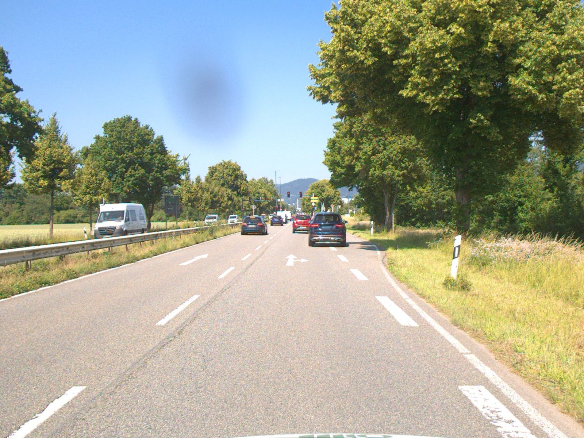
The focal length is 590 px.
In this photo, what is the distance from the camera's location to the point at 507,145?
25.2 meters

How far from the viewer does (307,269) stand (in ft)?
56.4

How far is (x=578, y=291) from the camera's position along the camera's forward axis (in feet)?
31.3

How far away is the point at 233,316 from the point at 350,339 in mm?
2328

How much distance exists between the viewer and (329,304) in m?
10.2

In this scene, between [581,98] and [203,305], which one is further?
[581,98]

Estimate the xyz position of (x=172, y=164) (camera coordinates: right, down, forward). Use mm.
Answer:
(-15110, -6628, 75425)

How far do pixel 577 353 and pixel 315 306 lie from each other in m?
4.50

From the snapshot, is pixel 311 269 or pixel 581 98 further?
pixel 581 98

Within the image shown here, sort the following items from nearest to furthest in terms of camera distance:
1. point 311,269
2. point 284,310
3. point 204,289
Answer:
point 284,310 < point 204,289 < point 311,269

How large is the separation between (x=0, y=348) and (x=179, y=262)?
1224cm

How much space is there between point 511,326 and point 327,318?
8.76 ft

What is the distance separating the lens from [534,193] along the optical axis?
3567 centimetres

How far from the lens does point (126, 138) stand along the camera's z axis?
68.0 meters

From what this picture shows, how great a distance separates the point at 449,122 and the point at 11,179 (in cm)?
3102

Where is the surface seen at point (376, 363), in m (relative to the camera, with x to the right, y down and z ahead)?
(0.89, 1.46, 6.22)

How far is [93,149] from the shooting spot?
6978cm

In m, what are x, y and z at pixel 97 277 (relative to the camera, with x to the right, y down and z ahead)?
(-4.83, 1.39, 14.81)

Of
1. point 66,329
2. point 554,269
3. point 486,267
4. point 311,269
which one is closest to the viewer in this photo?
point 66,329

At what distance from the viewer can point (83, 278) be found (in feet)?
48.4

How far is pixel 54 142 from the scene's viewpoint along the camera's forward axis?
5209 cm

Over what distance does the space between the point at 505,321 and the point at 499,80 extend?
1663 centimetres

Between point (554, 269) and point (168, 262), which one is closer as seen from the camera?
point (554, 269)
